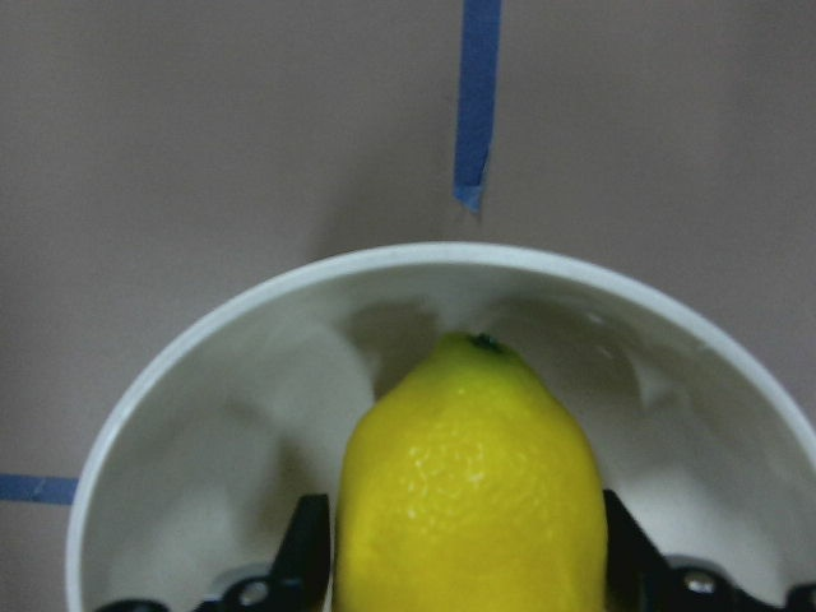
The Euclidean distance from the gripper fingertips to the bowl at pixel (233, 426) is 6.3 centimeters.
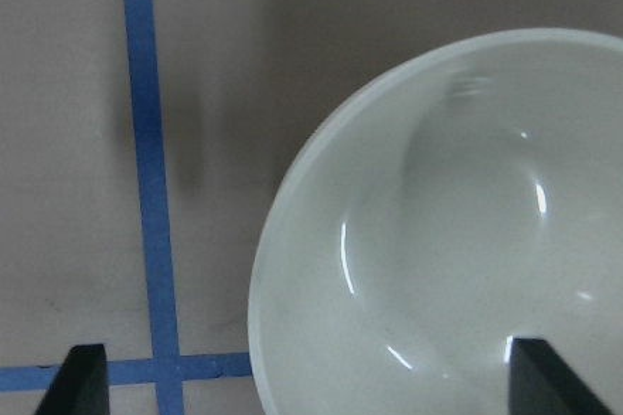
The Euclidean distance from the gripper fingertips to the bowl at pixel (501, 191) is 10.7 centimeters.
